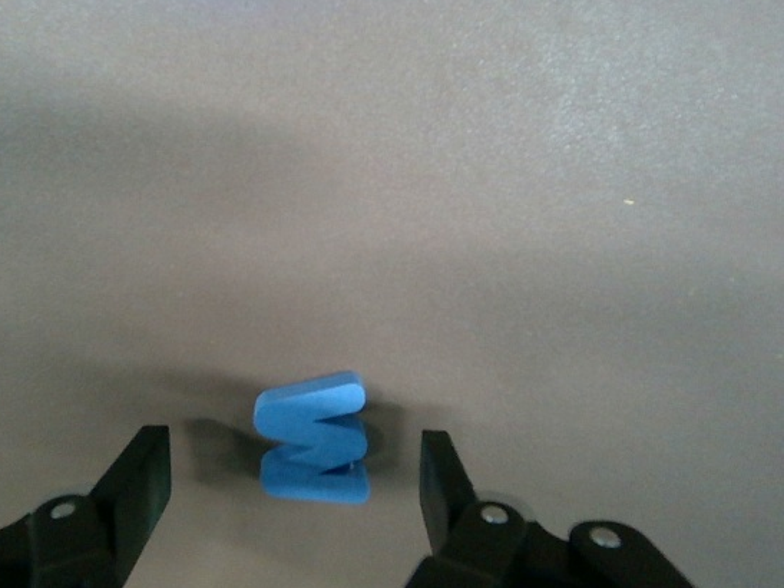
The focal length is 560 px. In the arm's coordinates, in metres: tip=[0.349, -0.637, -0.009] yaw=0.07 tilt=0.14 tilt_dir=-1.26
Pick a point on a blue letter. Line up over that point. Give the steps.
Blue letter: pixel (313, 439)
Spot straight below the gripper: (294, 467)
Offset right in the picture ≈ 0.006 m
Offset up in the picture ≈ 0.014 m
Picture right, in the arm's axes = (cos(yaw), sin(yaw)) = (cos(0.07), sin(0.07)) = (0.998, 0.070)
Picture up, in the arm's axes = (-sin(yaw), cos(yaw)) = (-0.070, 0.998)
Move = offset right × picture right + offset up × picture up = 0.006 × (0.998, 0.070) + 0.014 × (-0.070, 0.998) = (0.005, 0.014) m
Target = tip + move = (0.349, -0.637) + (0.005, 0.014) = (0.354, -0.623) m
Length of the move = √(0.005² + 0.014²) = 0.015 m
Already lined up (within 0.02 m)? 0.015 < 0.02, so yes
